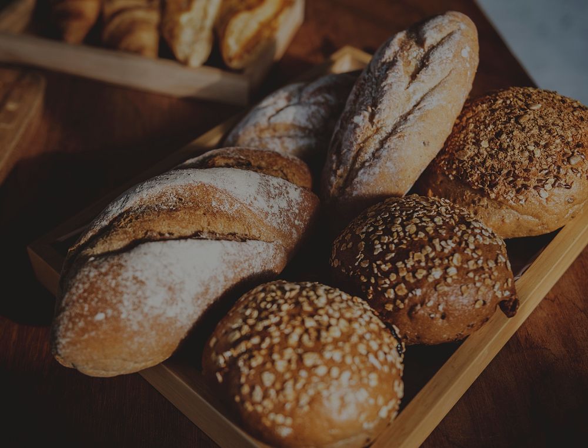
<question>What's the range from the camera to the loaf of bread seen at [174, 258]? In centimetres, please.</question>
<answer>42.9</answer>
